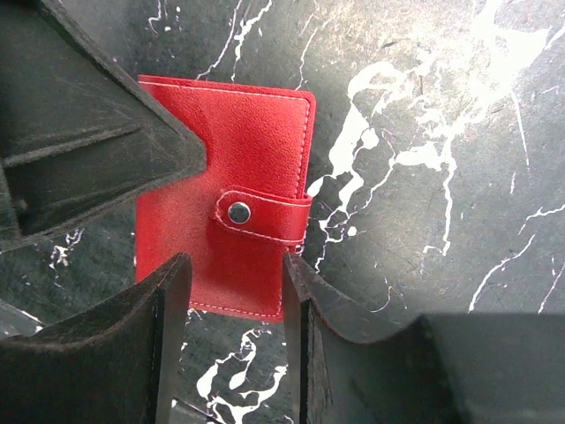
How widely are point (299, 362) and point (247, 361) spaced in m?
0.124

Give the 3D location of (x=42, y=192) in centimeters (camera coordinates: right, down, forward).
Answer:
(-7.1, -0.6, 10.8)

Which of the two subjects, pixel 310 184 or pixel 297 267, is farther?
pixel 310 184

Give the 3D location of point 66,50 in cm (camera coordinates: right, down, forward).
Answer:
(-6.0, -4.5, 10.3)

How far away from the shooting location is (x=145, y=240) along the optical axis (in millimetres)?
177

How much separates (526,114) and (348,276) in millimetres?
102

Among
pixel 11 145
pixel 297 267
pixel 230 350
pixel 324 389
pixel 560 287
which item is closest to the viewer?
pixel 324 389

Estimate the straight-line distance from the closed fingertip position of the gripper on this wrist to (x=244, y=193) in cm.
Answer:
3.0

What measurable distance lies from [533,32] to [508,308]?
0.120 meters

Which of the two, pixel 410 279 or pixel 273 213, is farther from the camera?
pixel 410 279

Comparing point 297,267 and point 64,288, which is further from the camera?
point 64,288

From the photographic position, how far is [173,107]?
15.4cm

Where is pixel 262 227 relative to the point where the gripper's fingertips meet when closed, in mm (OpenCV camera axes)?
(10, -13, 17)

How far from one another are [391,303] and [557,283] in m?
0.073

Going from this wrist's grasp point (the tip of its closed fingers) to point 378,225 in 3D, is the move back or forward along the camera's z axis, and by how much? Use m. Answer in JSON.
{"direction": "forward", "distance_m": 0.034}

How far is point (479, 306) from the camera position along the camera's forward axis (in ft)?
0.619

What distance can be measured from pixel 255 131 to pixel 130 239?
0.312ft

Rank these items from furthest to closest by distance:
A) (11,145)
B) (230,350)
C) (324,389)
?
(230,350) → (11,145) → (324,389)

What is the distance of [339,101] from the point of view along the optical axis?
0.548ft

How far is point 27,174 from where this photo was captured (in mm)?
104

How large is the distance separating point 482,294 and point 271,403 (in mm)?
128

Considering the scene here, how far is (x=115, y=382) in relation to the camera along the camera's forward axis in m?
0.065

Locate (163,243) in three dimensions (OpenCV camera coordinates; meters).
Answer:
(-0.055, 0.015, 0.174)

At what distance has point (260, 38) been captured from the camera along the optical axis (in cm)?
16.3

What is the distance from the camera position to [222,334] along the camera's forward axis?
0.688 feet

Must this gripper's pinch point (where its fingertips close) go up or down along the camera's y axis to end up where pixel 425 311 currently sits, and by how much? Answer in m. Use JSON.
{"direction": "down", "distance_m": 0.030}

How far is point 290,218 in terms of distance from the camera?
16.2cm
